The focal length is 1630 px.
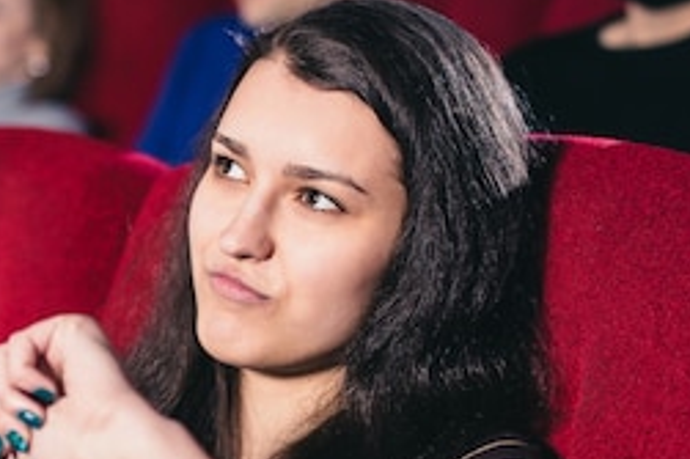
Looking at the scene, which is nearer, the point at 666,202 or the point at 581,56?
the point at 666,202

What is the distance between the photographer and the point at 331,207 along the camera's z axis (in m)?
0.72

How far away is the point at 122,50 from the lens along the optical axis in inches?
80.1

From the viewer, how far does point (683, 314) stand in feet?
2.33

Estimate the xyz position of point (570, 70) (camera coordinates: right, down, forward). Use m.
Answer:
(0.21, -0.15, 1.57)

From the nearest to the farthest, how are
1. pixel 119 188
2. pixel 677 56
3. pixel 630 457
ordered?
1. pixel 630 457
2. pixel 119 188
3. pixel 677 56

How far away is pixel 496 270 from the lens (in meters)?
0.74

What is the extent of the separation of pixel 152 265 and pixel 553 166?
231 mm

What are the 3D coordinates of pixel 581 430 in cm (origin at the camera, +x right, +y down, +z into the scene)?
(10, 9, 73)

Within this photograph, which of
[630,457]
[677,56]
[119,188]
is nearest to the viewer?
[630,457]

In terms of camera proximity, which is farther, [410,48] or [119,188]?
[119,188]

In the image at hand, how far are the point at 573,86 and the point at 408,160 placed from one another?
857 millimetres

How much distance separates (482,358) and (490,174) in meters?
0.08

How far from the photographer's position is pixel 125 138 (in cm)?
204

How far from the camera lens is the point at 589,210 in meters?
0.77

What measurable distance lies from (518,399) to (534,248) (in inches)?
3.0

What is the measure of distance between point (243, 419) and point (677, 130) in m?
0.78

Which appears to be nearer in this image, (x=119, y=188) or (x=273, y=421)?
(x=273, y=421)

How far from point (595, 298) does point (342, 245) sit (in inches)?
4.9

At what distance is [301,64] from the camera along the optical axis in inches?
28.8

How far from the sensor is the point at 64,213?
96 centimetres

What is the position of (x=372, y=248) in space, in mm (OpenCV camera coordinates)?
(12, 9, 715)

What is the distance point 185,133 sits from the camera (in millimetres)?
1775
